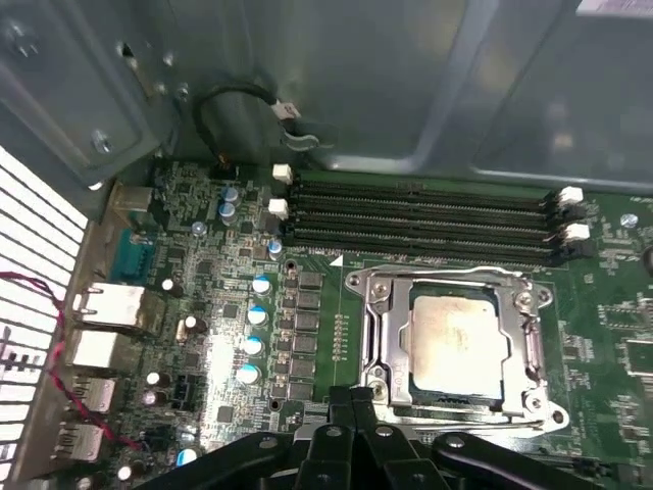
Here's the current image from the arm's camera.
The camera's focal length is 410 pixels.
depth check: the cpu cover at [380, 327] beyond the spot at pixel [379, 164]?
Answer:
No.
